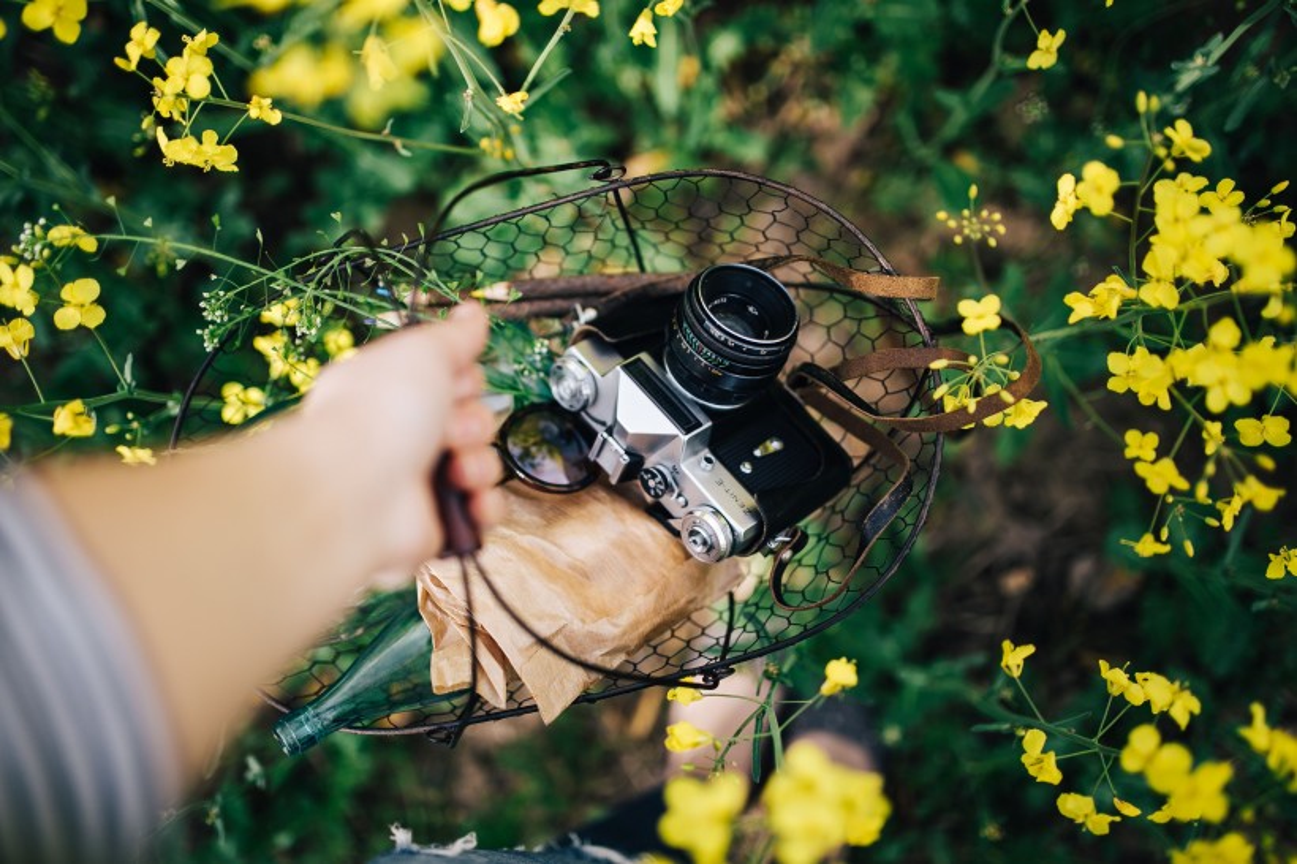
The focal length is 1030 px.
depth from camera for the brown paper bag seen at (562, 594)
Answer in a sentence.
I'd say 19.1 in.
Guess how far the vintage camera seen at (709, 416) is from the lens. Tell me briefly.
Roughly 20.3 in from the viewpoint.
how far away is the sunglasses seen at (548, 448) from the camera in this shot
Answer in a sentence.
It's about 21.1 in away.
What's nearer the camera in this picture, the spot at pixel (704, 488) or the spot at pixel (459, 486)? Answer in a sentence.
The spot at pixel (459, 486) is the nearer one.
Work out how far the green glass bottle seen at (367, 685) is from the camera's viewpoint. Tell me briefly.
Depth: 20.8 in.
